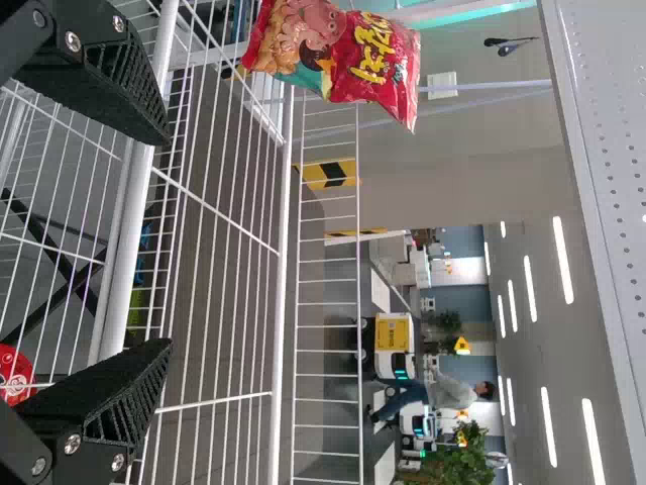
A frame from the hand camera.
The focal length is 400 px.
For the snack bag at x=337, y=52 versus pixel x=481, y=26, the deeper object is pixel x=481, y=26.
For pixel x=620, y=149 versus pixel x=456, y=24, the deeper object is pixel x=456, y=24.
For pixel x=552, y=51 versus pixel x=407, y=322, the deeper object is pixel x=407, y=322.
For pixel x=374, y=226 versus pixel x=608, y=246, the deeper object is pixel x=374, y=226.
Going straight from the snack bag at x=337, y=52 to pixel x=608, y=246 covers 37cm.
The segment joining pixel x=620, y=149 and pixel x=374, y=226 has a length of 184cm.
